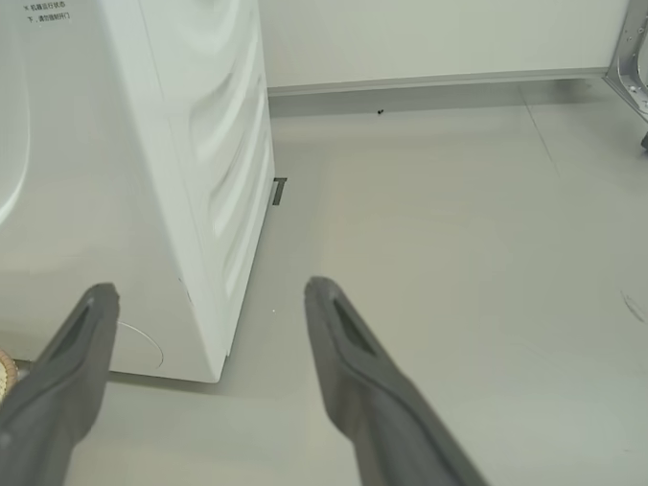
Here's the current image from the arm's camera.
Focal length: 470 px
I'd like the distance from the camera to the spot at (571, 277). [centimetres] 70.3
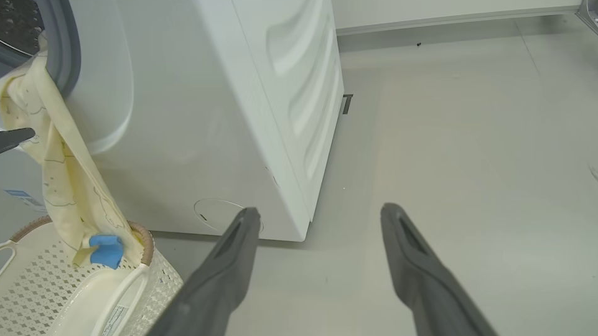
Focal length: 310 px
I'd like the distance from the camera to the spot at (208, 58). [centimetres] 27.0
